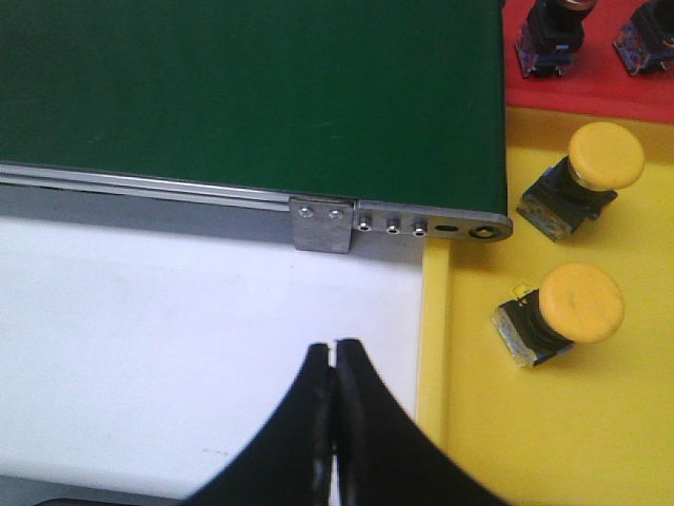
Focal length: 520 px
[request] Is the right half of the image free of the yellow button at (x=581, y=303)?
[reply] No.
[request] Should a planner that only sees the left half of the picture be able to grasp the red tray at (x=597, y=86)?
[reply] No.
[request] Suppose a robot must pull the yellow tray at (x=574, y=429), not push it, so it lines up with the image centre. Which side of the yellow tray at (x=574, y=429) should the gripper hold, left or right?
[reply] Left.
